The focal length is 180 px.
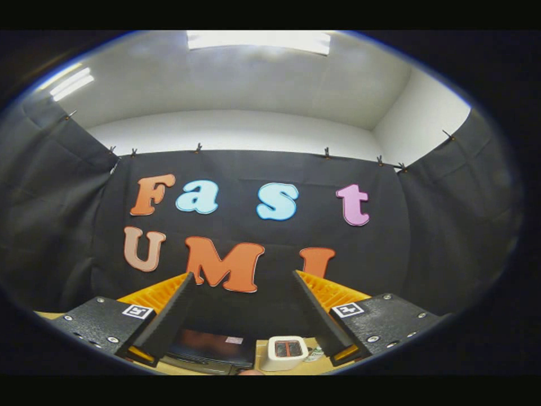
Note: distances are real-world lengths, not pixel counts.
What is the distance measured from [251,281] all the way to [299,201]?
504 mm

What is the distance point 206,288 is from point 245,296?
0.18m

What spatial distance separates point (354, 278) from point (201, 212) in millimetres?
874

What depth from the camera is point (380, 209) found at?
0.97 metres

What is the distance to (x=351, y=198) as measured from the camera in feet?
3.21

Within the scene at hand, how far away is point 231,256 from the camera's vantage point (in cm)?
79.6

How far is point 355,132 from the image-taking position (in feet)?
8.20

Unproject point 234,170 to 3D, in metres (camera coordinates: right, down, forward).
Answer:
(-0.200, -0.210, 1.007)

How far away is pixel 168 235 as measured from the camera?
2.704ft

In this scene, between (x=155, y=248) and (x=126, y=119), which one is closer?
(x=155, y=248)

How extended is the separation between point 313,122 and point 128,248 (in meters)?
2.71

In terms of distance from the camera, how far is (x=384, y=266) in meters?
0.83

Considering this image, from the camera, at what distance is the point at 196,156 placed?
3.448ft

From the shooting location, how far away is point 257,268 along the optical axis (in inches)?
30.79

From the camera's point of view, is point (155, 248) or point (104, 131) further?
point (104, 131)

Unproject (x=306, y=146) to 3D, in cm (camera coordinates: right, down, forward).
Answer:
(45.2, -78.2, 214.0)
